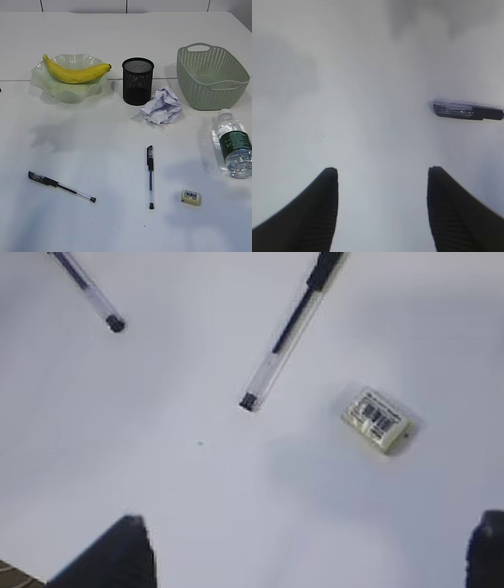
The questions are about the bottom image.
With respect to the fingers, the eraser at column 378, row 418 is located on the right.
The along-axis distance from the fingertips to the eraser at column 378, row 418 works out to 21.9 centimetres.
